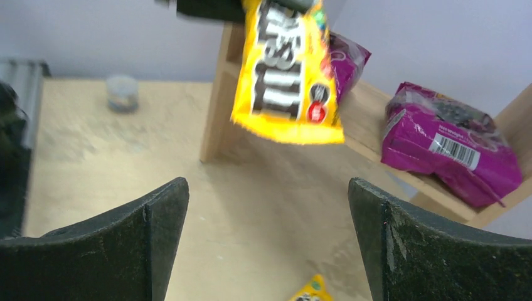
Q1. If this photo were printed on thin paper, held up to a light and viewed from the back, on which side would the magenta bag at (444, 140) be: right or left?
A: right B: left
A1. B: left

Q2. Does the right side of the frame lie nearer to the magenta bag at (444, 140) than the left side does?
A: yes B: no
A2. A: yes

